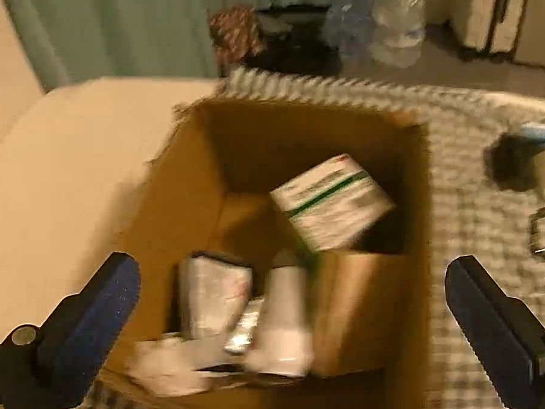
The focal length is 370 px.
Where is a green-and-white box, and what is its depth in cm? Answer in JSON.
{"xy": [334, 199], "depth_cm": 31.8}
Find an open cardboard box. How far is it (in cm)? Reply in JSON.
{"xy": [198, 160], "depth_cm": 35.4}
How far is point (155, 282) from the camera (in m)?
0.284
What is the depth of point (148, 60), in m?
1.039
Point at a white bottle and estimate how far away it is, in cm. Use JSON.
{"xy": [284, 317], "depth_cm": 27.6}
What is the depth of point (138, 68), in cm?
100.0
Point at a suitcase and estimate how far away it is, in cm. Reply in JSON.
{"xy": [487, 3], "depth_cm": 140.8}
